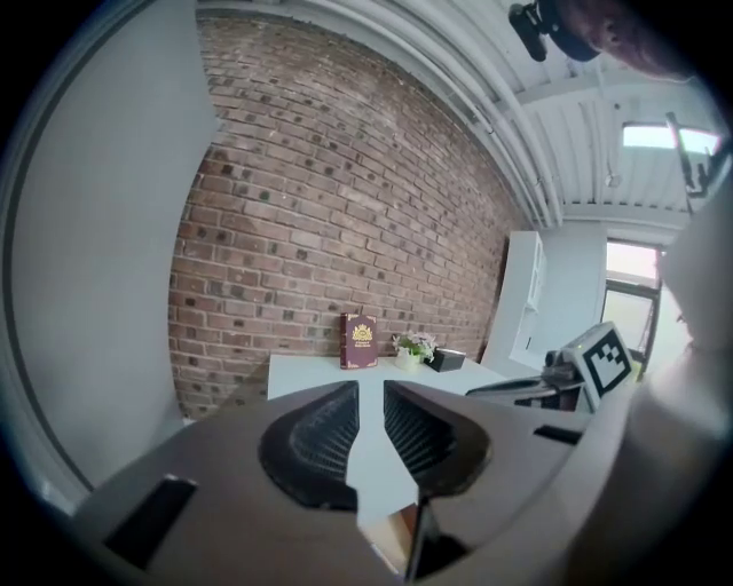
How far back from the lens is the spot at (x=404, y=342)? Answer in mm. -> ~802 mm
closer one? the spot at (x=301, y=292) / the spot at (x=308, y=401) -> the spot at (x=308, y=401)
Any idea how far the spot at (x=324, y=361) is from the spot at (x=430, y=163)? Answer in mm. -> ~1180 mm
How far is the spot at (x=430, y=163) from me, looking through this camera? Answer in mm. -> ~829 mm
